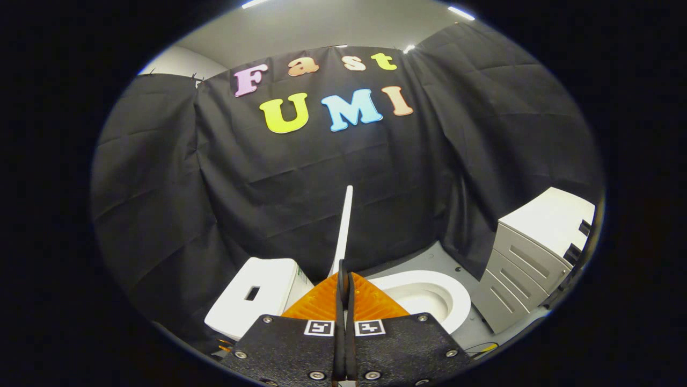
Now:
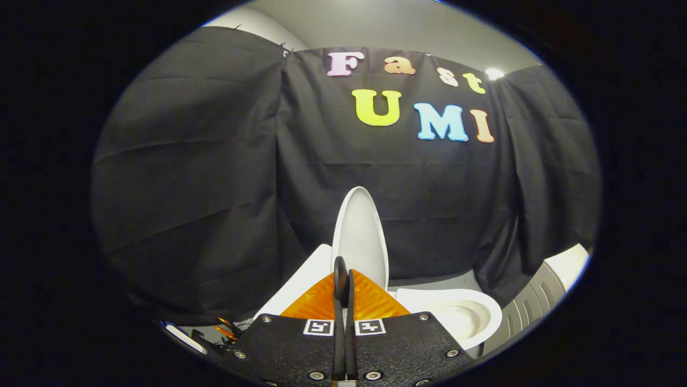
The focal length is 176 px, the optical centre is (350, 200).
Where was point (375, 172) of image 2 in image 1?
[299, 177]
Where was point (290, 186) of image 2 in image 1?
[227, 211]
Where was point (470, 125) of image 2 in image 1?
[383, 103]
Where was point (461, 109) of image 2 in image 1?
[370, 90]
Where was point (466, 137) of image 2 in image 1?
[380, 116]
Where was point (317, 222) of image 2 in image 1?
[262, 238]
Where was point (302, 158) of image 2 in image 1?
[229, 182]
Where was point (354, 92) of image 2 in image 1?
[262, 106]
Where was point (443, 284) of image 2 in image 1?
[411, 263]
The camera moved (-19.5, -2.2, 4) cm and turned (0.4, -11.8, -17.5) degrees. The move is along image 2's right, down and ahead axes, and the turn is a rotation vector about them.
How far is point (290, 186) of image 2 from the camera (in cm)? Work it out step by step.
In image 1: (227, 211)
Lens distortion: too large to triangulate
Depth ≈ 98.9 cm
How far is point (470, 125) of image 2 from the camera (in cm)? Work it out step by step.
In image 1: (383, 103)
Lens distortion: too large to triangulate
Depth ≈ 92.0 cm
